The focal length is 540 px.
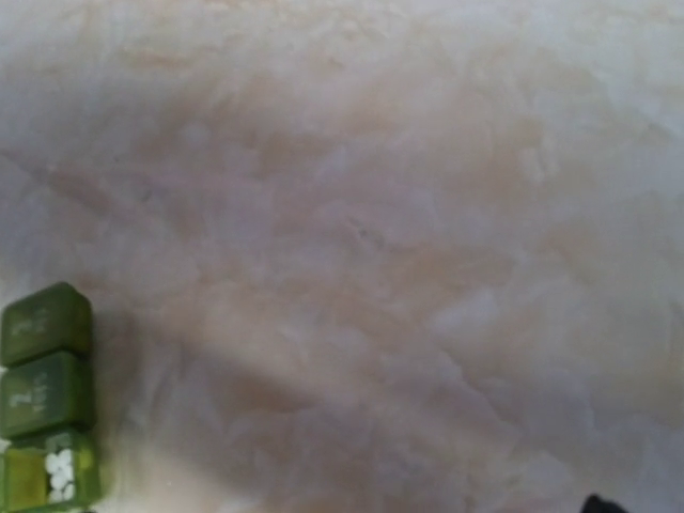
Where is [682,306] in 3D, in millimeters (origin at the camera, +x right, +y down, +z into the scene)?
(108, 15, 152)

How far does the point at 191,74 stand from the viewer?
0.271 metres

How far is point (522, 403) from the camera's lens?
15.7 centimetres

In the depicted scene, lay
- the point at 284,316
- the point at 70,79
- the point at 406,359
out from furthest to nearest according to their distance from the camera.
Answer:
the point at 70,79, the point at 284,316, the point at 406,359

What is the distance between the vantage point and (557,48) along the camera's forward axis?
0.205 meters

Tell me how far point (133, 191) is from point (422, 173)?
0.137m

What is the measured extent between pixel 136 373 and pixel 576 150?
0.614 feet

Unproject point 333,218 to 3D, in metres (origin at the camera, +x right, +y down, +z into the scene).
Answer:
(-0.001, -0.015, 0.205)

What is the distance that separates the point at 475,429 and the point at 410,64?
151 millimetres

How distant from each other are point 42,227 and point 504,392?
0.235 metres

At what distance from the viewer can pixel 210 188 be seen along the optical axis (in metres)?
0.232

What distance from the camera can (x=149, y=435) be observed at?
0.193m

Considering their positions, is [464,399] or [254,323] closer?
[464,399]

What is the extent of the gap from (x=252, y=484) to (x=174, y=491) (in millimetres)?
31

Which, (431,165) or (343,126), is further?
(343,126)

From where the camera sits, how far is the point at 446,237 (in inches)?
7.39

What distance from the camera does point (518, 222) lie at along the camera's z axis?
0.181m

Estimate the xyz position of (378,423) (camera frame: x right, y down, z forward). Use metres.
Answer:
(0.013, 0.053, 0.169)

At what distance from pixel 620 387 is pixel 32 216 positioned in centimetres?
28.0

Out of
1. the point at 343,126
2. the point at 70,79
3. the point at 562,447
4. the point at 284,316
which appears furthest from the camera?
the point at 70,79

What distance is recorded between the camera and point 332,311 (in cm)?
19.0

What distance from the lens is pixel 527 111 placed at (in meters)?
0.198
